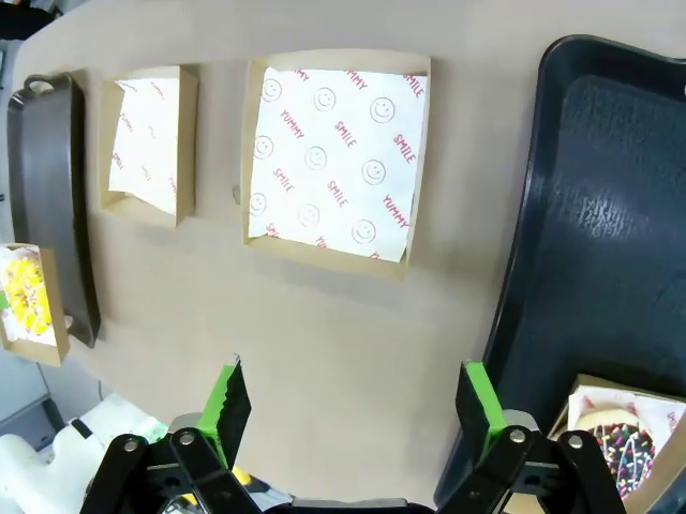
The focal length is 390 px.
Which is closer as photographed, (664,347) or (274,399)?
(664,347)

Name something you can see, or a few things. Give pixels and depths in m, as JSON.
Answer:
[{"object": "boxed purple-brown sprinkled donut", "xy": [634, 454], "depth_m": 0.199}]

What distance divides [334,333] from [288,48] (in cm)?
22.9

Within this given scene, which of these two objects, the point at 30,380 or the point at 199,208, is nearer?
the point at 199,208

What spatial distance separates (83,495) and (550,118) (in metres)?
0.87

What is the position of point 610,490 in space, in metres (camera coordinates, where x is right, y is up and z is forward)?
(0.060, -0.051, 0.063)

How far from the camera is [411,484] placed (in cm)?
33.5

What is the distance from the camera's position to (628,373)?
22.4 centimetres

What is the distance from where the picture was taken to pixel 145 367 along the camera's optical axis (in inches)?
18.21

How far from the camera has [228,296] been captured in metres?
0.35

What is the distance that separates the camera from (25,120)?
1.500 ft

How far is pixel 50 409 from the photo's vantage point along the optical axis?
325.0 centimetres

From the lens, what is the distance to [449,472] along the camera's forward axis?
282 millimetres

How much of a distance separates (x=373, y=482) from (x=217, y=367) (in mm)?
204

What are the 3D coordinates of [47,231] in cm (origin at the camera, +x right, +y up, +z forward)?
(-48.0, 5.5, 49.0)

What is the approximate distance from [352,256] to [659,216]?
0.22 meters

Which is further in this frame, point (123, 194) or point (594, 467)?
point (123, 194)

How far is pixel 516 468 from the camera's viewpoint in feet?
0.25
